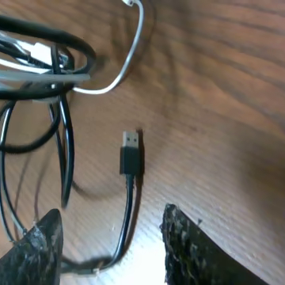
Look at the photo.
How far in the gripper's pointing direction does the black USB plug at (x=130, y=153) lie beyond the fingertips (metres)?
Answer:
0.098
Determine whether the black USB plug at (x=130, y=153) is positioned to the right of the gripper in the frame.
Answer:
yes
